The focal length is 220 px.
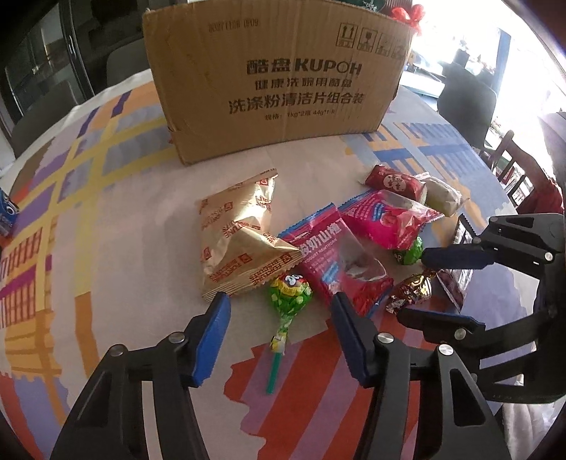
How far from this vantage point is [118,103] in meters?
0.275

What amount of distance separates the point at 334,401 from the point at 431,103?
3.232m

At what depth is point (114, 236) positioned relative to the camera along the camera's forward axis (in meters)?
0.149

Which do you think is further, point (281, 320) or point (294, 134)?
point (294, 134)

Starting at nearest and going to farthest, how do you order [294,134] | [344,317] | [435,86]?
[344,317] → [294,134] → [435,86]

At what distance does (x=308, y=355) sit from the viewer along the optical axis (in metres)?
0.121

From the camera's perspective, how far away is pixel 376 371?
0.060 meters

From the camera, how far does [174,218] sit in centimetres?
15.9

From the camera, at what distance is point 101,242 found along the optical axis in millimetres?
145

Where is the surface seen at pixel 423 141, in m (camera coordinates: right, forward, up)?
(0.204, 0.236, 0.141)

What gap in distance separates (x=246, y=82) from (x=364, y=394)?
233 millimetres

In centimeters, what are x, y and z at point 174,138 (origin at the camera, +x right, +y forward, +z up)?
(-8.8, 15.1, 8.4)

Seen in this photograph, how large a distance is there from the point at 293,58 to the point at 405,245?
0.154 metres

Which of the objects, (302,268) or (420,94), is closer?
(302,268)

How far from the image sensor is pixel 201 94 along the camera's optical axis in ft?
0.409

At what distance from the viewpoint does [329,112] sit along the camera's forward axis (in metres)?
0.180

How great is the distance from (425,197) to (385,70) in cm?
12.7
